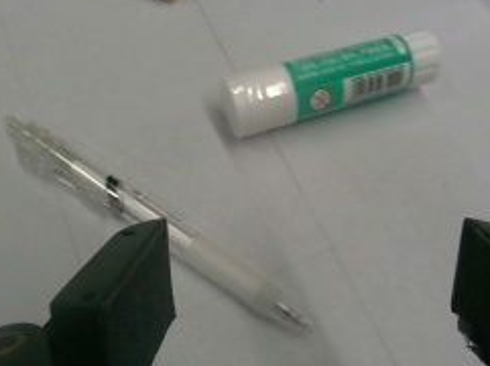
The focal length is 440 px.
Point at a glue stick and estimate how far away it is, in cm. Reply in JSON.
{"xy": [275, 96], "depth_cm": 17.8}
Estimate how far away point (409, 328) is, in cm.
16.9
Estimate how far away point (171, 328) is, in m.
0.16
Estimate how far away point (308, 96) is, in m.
0.18
